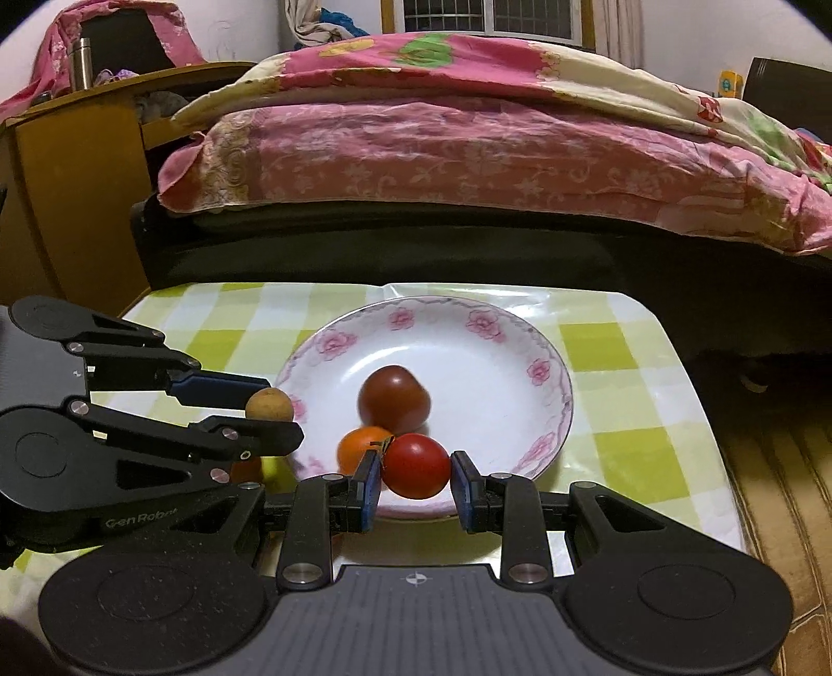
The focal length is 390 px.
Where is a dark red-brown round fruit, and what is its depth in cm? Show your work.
Pixel: (394, 402)
Edge pixels: (361, 388), (430, 410)
Size in pixels = √((430 − 361)² + (410 − 388)²) = 72 px
Actual size ≈ 4.1 cm
Distance = focal length × actual size / size in pixels = 390 × 4.1 / 72 = 22.2 cm
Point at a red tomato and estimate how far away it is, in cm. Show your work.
Pixel: (414, 463)
Edge pixels: (416, 433), (416, 498)
Size in pixels = 498 − 433 = 65 px
Actual size ≈ 2.5 cm
Distance = focal length × actual size / size in pixels = 390 × 2.5 / 65 = 15.0 cm
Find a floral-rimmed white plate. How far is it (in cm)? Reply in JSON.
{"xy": [498, 384], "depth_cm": 25.3}
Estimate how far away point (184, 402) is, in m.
0.159
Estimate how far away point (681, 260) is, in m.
0.336
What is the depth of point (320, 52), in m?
0.359
